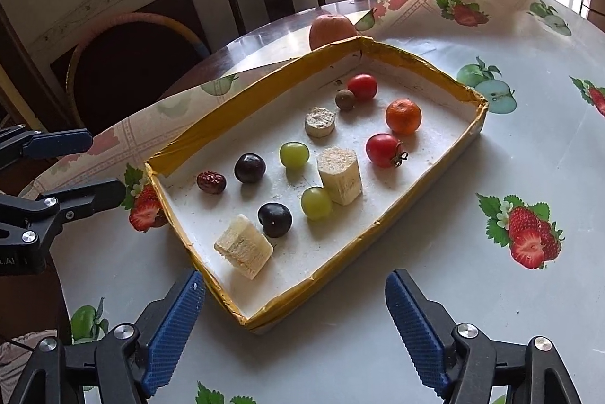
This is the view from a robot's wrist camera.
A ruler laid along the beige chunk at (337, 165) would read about 4.6 centimetres.
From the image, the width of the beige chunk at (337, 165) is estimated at 3.0 centimetres.
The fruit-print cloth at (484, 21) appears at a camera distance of 32.6 centimetres.
